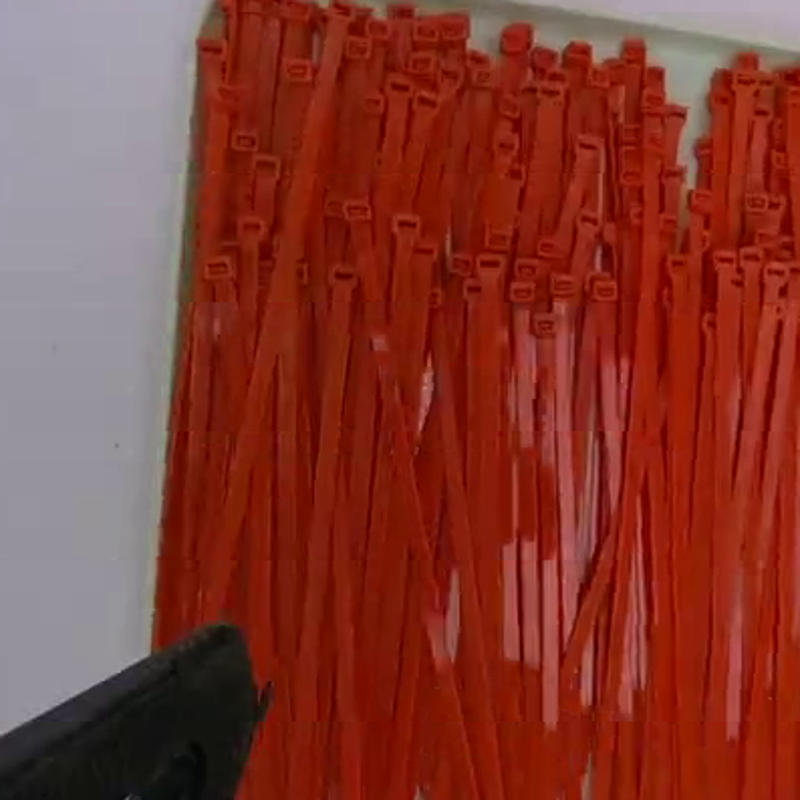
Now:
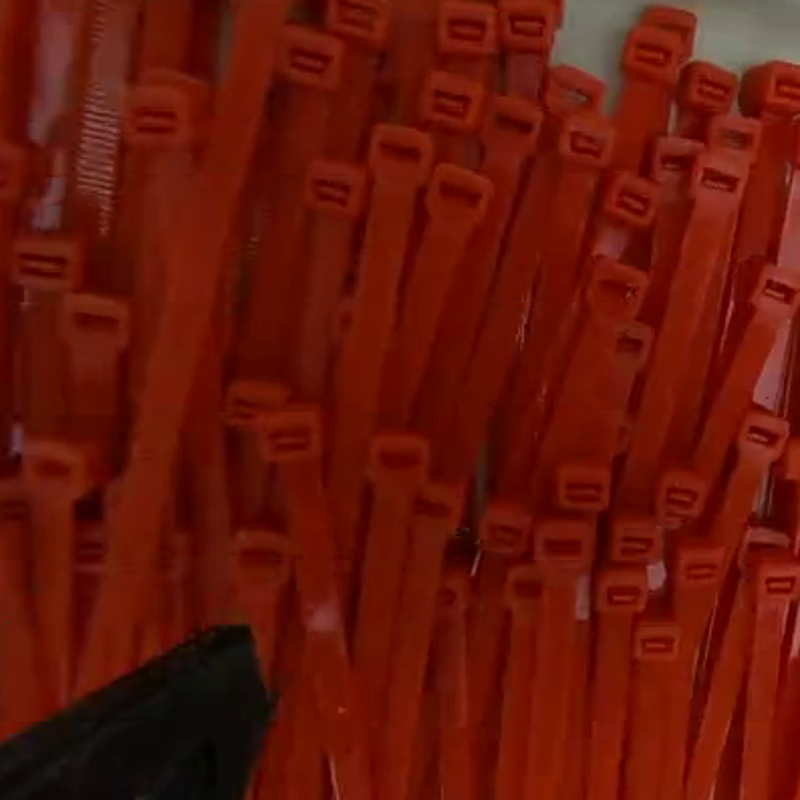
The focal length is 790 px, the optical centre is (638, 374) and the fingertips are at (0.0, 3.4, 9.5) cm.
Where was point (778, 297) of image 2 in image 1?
[588, 151]
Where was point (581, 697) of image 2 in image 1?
[506, 346]
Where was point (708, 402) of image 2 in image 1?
[559, 203]
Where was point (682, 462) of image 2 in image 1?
[548, 233]
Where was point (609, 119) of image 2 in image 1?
[495, 72]
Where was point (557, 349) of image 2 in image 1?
[480, 175]
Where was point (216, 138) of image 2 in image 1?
[318, 82]
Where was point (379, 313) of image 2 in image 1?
[394, 158]
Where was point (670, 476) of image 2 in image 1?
[542, 239]
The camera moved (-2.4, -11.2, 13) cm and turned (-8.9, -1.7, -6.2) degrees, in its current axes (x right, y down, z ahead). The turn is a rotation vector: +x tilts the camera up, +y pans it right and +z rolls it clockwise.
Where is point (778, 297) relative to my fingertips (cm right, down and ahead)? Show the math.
In image 1: (588, 151)
Lens distortion: small
Corrected for the turn = (588, 151) rotated by (8.9, 1.7, 6.2) degrees = (642, 9)
Parallax in y = 9 − 297 = -288 px
Pixels from centre = 9 − 374 = -365 px
Depth = (focal length × move down − pixels from centre × move ahead) ÷ parallax = (790 × (-11.2) − (-365) × 13) ÷ (-288) = (-8848 − (-4745)) ÷ (-288) = -4103 ÷ (-288) = 14.2 cm
Right of the camera = (x − centre x) × depth ÷ focal length = (778 − 638) × 14.2 ÷ 790 = 2.5 cm
Down from the camera = (y − centre y) × depth ÷ focal length = (297 − 374) × 14.2 ÷ 790 = -1.4 cm
Offset = (right, down, depth) − fingertips = (2.5, -1.4, 14.2) − (0.0, 3.4, 9.5) = (2.5, -4.8, 4.7) cm
Would the fingertips close on that exact spot? no
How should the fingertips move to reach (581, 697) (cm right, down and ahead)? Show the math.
In image 1: (506, 346)
Lens distortion: small
Corrected for the turn = (506, 346) rotated by (8.9, 1.7, 6.2) degrees = (538, 209)
Parallax in y = 209 − 697 = -488 px
Pixels from centre = 209 − 374 = -165 px
Depth = (focal length × move down − pixels from centre × move ahead) ÷ parallax = (790 × (-11.2) − (-165) × 13) ÷ (-488) = (-8848 − (-2145)) ÷ (-488) = -6703 ÷ (-488) = 13.7 cm
Right of the camera = (x − centre x) × depth ÷ focal length = (581 − 638) × 13.7 ÷ 790 = -1.0 cm
Down from the camera = (y − centre y) × depth ÷ focal length = (697 − 374) × 13.7 ÷ 790 = 5.6 cm
Offset = (right, down, depth) − fingertips = (-1.0, 5.6, 13.7) − (0.0, 3.4, 9.5) = (-1.0, 2.2, 4.2) cm
Would the fingertips close on that exact spot? no
